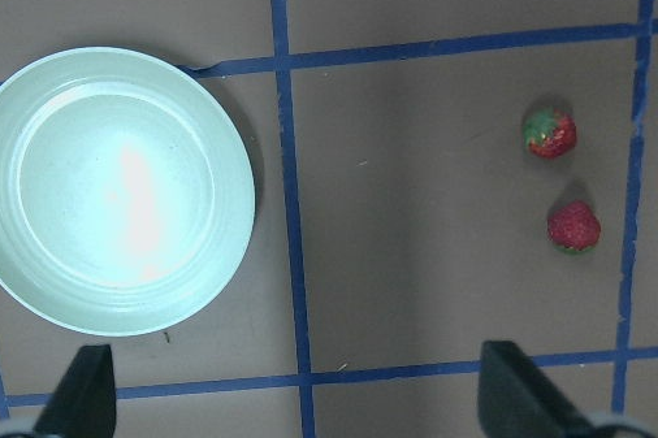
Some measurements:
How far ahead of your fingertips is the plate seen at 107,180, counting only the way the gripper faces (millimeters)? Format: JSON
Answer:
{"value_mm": 267}
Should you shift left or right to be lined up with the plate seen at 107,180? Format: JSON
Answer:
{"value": "left"}
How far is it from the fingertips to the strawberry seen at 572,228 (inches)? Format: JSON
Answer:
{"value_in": 12.6}
